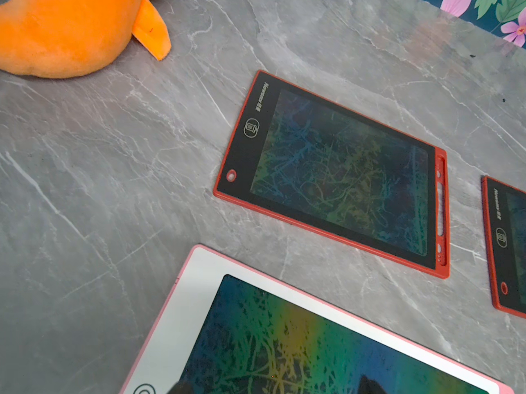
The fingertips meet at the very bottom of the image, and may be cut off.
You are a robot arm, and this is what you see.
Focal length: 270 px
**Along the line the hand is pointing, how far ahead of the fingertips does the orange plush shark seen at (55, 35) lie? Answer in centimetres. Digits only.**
17.2

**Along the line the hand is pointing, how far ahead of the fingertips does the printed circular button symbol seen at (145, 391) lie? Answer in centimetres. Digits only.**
4.6

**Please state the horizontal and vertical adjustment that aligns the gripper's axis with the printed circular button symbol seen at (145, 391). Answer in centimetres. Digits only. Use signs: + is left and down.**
8.5, 6.5

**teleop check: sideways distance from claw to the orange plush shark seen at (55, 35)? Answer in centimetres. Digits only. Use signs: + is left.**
16.4

